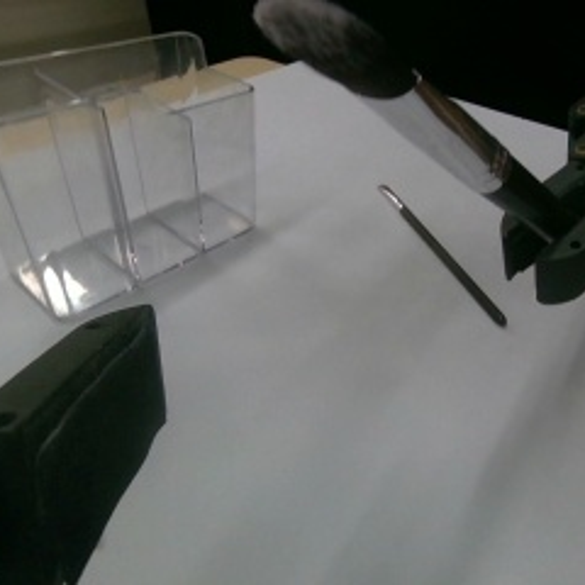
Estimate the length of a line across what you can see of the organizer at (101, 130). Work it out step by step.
True size ≈ 11.3 cm
Edge pixels: (75, 52), (169, 268)
Apparent size = √((169 - 75)² + (268 - 52)²) = 236 px
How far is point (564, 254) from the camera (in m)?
0.15
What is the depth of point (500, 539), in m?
0.19
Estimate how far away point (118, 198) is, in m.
0.24
